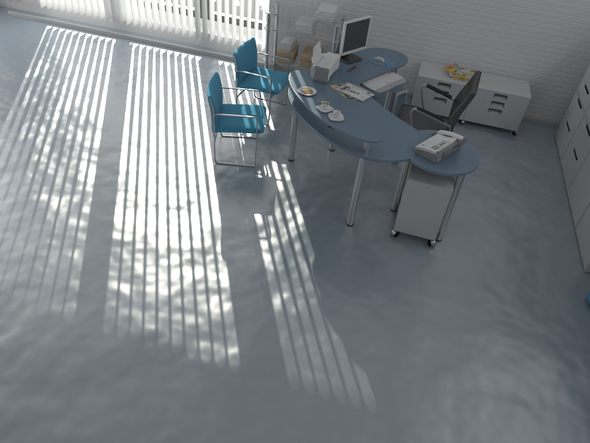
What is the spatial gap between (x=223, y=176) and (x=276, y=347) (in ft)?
6.37

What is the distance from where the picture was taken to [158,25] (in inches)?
271

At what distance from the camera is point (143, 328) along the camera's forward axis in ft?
11.3

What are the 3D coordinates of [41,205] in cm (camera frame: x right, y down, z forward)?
(-213, -14, 429)

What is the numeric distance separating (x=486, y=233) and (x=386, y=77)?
5.93ft

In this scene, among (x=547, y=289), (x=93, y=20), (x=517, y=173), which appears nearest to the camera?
(x=547, y=289)

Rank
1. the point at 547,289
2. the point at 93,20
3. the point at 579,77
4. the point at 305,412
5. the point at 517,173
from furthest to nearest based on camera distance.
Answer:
the point at 93,20 > the point at 579,77 > the point at 517,173 > the point at 547,289 > the point at 305,412

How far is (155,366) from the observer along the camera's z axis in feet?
10.6

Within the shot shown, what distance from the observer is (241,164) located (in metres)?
4.95

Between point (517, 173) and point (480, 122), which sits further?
point (480, 122)

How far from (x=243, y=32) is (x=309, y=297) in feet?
13.9

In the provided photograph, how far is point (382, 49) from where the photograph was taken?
5475 millimetres

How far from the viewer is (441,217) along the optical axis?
4108 mm

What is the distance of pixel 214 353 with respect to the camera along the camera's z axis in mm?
3352

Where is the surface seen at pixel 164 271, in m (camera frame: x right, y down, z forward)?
(-0.98, 0.38, 3.85)

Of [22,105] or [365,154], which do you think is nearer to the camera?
[365,154]

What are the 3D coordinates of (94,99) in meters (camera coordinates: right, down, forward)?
(-2.22, -1.35, 5.66)

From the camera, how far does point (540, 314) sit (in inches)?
151

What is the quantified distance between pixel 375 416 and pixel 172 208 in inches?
94.2

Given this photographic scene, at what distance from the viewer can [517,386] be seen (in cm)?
336

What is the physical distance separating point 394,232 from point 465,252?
610 mm

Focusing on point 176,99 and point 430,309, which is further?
point 176,99

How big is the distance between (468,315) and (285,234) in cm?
156
